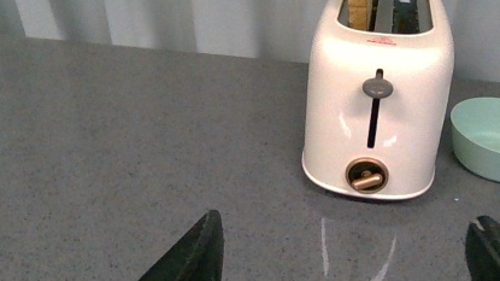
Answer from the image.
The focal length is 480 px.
1. Check whether the toaster lies right of the TCP. True or false?
true
2. Along the tool's pointing axis, how far past the tip is the toaster? Tell me briefly.
266 mm ahead.
